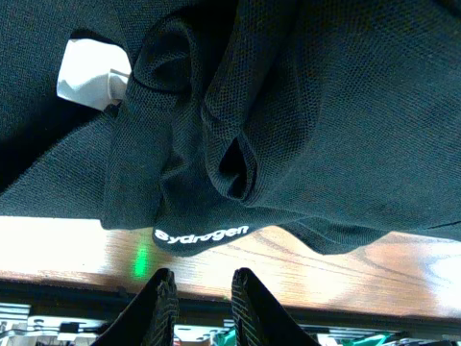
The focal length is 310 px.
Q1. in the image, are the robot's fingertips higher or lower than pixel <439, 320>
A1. Higher.

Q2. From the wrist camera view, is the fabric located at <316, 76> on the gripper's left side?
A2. Nope.

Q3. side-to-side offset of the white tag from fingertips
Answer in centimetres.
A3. 4.3 left

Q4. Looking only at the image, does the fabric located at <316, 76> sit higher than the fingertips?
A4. Yep.

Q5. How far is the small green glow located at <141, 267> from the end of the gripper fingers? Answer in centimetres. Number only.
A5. 19.7

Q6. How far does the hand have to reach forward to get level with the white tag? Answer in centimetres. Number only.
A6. 5.7

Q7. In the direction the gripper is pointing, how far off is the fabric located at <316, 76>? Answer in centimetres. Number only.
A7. 2.9

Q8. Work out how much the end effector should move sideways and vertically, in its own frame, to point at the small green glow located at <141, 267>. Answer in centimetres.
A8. 5.6 left; 12.5 down

